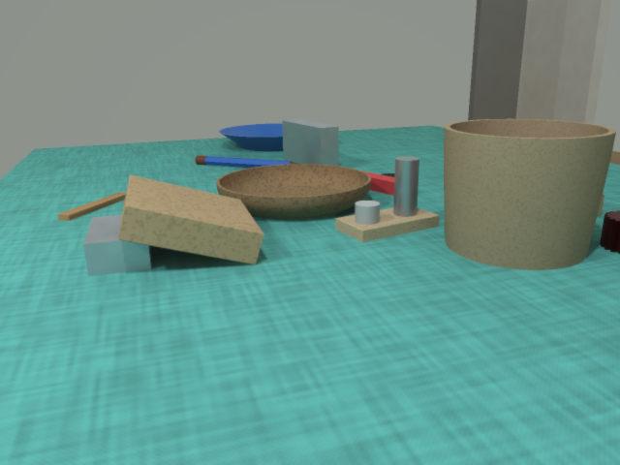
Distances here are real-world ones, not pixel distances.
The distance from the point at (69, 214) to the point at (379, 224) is 0.243 metres.
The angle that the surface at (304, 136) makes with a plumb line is 0 degrees.
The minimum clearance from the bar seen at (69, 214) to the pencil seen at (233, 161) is 0.153 metres.
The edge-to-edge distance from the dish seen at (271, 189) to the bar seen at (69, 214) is 0.090 metres.
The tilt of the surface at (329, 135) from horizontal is 90 degrees.
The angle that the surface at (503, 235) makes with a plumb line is 5 degrees.
